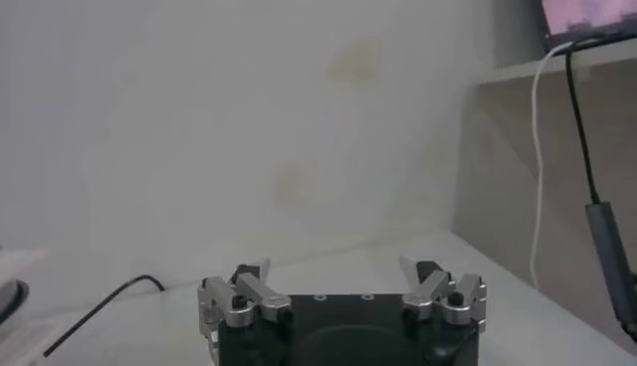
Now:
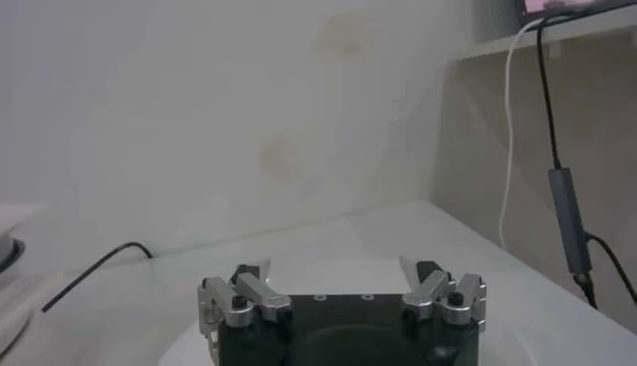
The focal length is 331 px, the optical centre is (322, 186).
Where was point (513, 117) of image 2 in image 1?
[540, 144]
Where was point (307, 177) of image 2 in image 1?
[322, 208]
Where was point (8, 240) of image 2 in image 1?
[11, 286]
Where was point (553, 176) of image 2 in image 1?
[592, 212]
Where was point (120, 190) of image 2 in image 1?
[134, 222]
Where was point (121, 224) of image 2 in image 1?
[134, 256]
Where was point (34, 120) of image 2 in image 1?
[54, 154]
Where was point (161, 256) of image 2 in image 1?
[174, 288]
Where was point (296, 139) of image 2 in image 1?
[310, 170]
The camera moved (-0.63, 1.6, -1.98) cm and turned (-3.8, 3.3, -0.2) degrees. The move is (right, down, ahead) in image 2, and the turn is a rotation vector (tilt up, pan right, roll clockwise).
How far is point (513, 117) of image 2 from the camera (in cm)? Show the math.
Same point in image 1: (540, 144)
Lens distortion: small
Corrected for the turn = (540, 144) rotated by (3.8, -3.3, 0.2) degrees = (516, 124)
Disparity in y = 124 - 117 = 7 px, too small to triangulate
Depth ≈ 59.1 cm
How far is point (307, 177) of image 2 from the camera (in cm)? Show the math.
Same point in image 1: (322, 208)
Lens distortion: small
Corrected for the turn = (322, 208) rotated by (3.8, -3.3, 0.2) degrees = (303, 186)
Disparity in y = 186 - 177 = 9 px, too small to triangulate
Depth ≈ 58.1 cm
